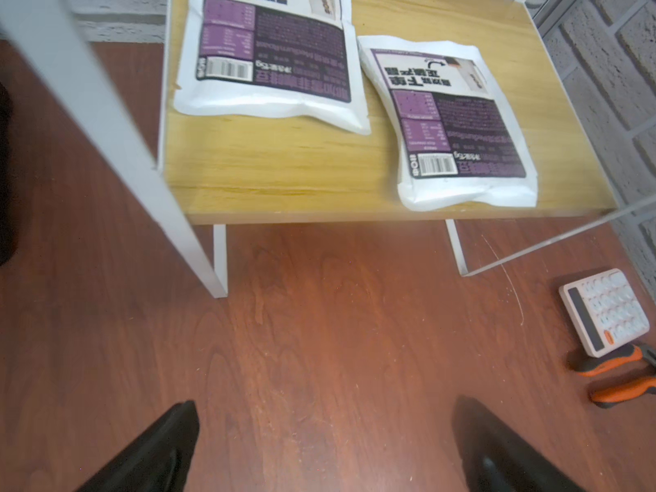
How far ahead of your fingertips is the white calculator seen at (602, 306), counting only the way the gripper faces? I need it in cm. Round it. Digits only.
23
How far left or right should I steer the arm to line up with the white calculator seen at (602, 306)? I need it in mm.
362 to the right
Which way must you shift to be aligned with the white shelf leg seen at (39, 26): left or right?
left
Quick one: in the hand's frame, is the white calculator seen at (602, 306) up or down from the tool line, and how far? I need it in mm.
134 down
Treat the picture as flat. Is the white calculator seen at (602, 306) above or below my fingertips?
above
